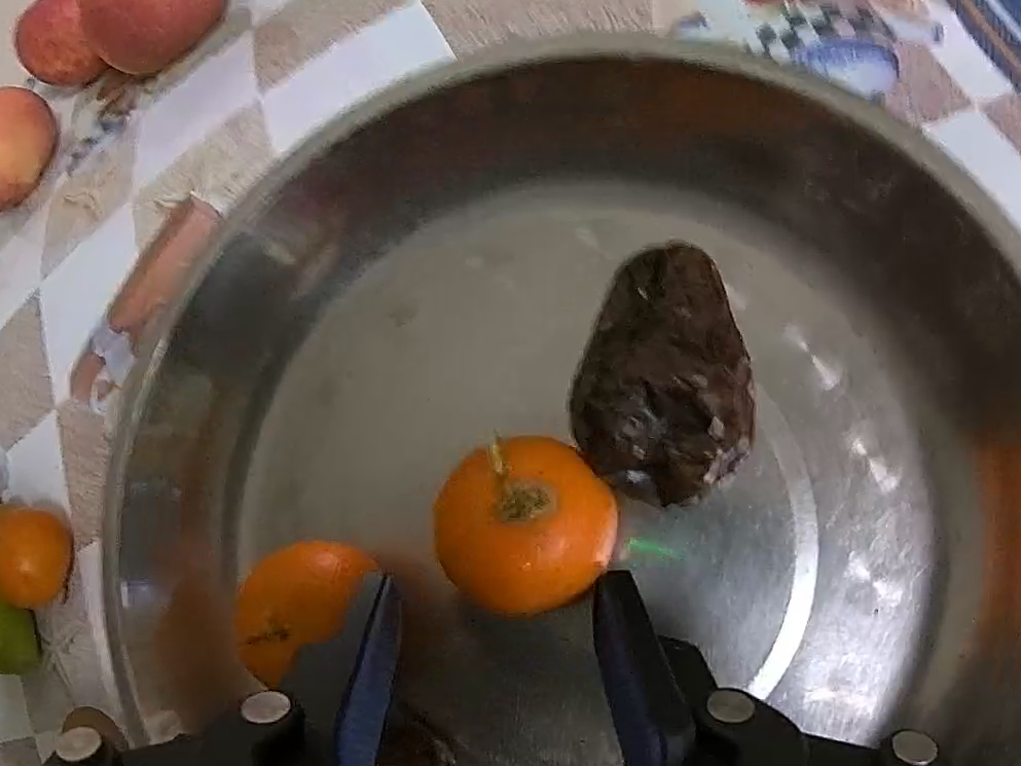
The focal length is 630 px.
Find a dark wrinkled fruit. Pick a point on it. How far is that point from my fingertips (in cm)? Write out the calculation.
Where the fingertips would meet: pixel (495, 602), depth ≈ 12.9 cm
Dark wrinkled fruit: pixel (661, 405), depth ≈ 10.7 cm
Ahead = object depth - fingertip depth = 10.7 - 12.9 = -2.2 cm
Right of the fingertips ≈ 2.9 cm
Down from the fingertips ≈ -4.1 cm
Straight-line distance = sqrt(ahead^2 + right^2 + down^2) = sqrt((-2.2)^2 + 2.9^2 + (-4.1)^2) = 5.5 cm
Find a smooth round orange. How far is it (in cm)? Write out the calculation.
Position in the image: (524, 517)
Edge pixels: (463, 459), (582, 593)
Apparent size = sqrt((582 - 463)^2 + (593 - 459)^2) = 179 px
True size ≈ 3.4 cm
Depth = focal length * true size / apparent size = 630 * 3.4 / 179 = 12.0 cm
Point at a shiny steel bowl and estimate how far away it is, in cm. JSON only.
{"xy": [907, 554], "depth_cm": 11.3}
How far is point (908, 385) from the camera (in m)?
0.117
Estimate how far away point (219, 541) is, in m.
0.161
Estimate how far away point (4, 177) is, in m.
0.239
